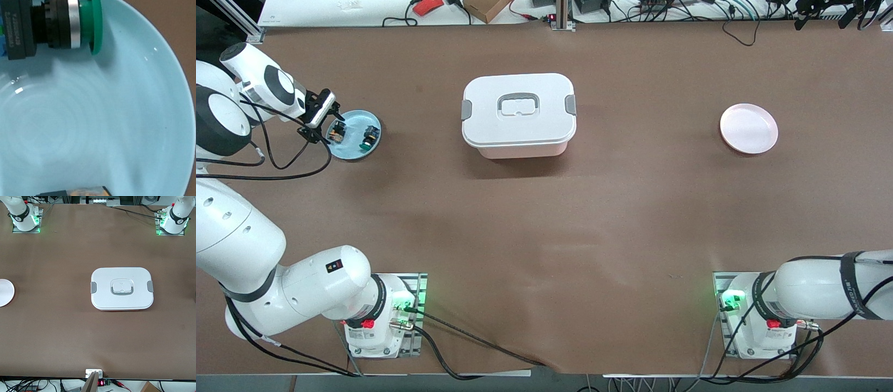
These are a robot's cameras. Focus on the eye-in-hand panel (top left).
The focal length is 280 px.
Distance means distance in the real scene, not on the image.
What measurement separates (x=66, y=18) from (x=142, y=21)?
0.046m

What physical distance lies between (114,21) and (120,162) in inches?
3.49

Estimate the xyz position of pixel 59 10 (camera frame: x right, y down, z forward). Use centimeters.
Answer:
(-2.1, -4.8, 15.2)

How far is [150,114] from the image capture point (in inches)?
7.08

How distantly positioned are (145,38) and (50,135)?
0.278 feet

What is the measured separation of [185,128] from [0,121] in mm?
116

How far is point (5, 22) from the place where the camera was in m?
0.144

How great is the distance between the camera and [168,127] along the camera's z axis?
177mm

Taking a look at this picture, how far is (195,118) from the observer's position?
0.184m

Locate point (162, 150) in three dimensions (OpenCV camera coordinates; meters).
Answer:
(0.041, 0.033, 0.177)

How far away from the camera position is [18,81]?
6.94 inches

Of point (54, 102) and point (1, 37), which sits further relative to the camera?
point (54, 102)

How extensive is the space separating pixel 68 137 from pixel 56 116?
0.015 meters

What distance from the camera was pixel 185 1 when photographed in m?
0.191

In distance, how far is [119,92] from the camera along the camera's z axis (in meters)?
0.180

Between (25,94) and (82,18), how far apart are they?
0.060 metres

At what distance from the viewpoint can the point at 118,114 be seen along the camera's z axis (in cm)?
17.9

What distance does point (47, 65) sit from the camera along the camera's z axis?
0.179m

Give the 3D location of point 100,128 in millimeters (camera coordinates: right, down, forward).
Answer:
(2, 20, 178)

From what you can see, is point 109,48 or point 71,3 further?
point 109,48

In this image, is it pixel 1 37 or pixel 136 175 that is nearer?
pixel 1 37
